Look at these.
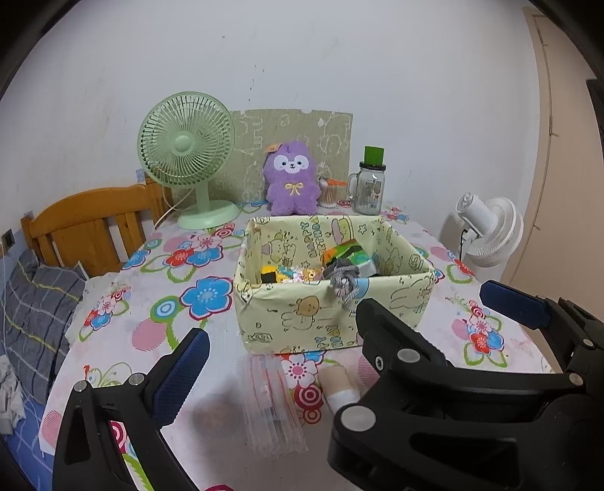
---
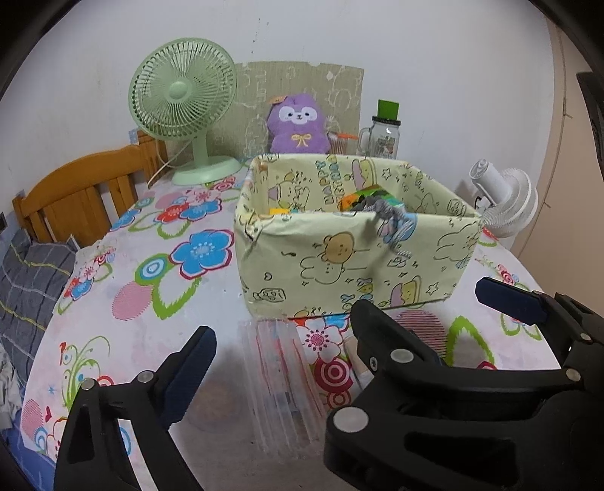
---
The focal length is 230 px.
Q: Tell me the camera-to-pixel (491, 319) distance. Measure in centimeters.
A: 18.7 cm
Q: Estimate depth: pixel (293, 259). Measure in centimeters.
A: 14.3 cm
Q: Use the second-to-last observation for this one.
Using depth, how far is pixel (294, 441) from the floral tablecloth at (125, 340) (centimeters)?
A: 24.5 cm
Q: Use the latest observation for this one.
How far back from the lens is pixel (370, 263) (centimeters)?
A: 15.3 cm
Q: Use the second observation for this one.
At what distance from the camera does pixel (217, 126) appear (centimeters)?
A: 52.0 cm
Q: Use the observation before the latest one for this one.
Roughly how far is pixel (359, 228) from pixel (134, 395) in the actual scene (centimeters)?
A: 32.2 cm
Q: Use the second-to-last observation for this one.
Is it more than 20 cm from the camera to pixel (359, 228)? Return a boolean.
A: true
